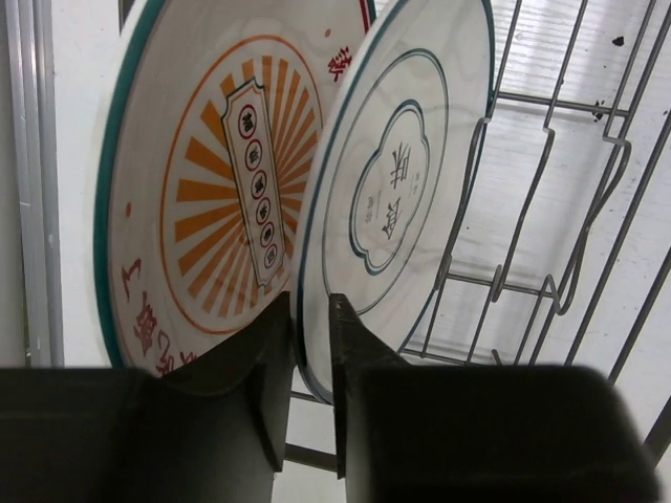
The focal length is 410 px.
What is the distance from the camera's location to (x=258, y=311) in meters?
0.201

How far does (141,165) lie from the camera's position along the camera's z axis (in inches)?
3.96

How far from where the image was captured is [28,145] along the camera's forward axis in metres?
0.327

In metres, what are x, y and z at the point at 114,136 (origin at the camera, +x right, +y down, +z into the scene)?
(-0.041, -0.023, 0.080)

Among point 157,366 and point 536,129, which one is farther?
point 536,129

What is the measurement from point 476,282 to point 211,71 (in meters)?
0.220

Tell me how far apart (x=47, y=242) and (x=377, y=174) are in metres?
0.319

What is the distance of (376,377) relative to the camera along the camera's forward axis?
34 millimetres

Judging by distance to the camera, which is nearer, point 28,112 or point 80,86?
point 80,86

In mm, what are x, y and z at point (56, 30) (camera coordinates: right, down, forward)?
(-180, -149, 270)

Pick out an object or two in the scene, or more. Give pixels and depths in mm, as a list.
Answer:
- orange-patterned plate [211,200]: 143 mm
- rack [545,210]: 259 mm

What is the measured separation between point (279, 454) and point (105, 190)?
2.80 inches

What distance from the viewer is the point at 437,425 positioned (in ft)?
0.102

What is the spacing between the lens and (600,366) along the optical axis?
0.288m

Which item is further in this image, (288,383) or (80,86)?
(80,86)

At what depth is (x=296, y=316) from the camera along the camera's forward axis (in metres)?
0.122

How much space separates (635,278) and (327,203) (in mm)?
243

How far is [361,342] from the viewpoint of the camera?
0.314ft
